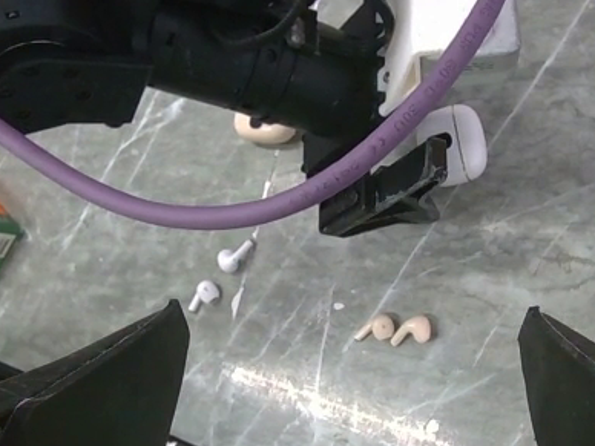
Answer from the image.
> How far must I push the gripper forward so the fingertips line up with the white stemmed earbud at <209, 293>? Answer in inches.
7.5 in
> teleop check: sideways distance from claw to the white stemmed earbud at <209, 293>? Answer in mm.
left by 123 mm
